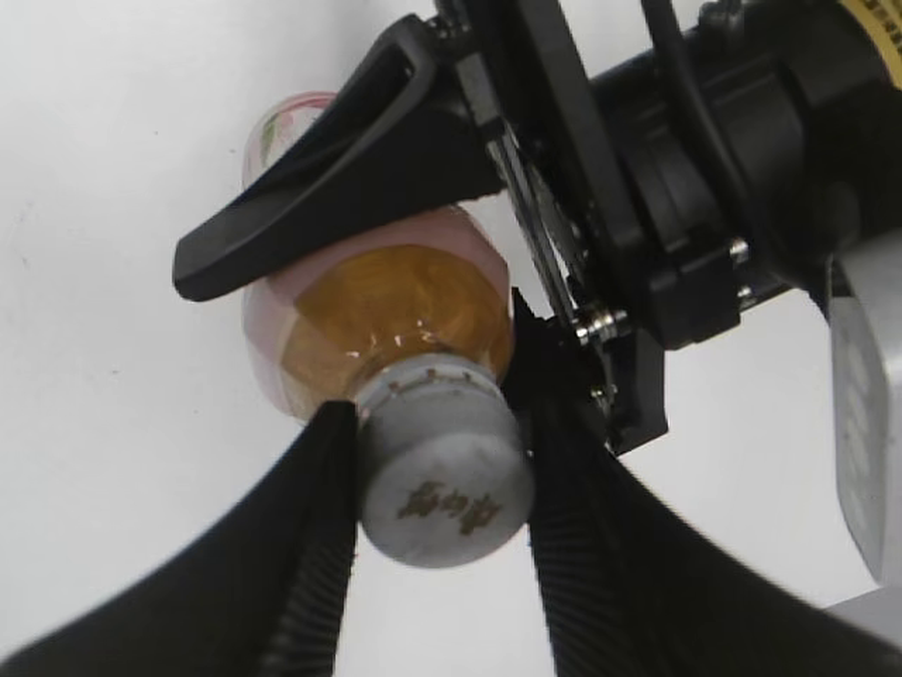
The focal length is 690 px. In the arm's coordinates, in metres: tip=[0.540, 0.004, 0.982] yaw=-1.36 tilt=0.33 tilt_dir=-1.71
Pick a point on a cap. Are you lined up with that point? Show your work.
Cap: pixel (439, 487)
Where the gripper would land: (447, 457)
Gap right in the picture ≈ -0.008 m
Gap up in the picture ≈ 0.014 m, after correcting for the viewing angle (in raw pixels, the point is below the landing spot)
Picture right, in the arm's axes = (cos(yaw), sin(yaw)) = (cos(-1.36), sin(-1.36)) = (0.209, -0.978)
Picture up, in the arm's axes = (-sin(yaw), cos(yaw)) = (0.978, 0.209)
Move = gap right × picture right + gap up × picture up = -0.008 × (0.209, -0.978) + 0.014 × (0.978, 0.209) = (0.012, 0.011) m
New position = tip + move = (0.540, 0.004) + (0.012, 0.011) = (0.552, 0.015) m
Length of the move = √(0.012² + 0.011²) = 0.016 m
Lined up (within 0.02 m)? 0.016 < 0.02, so yes
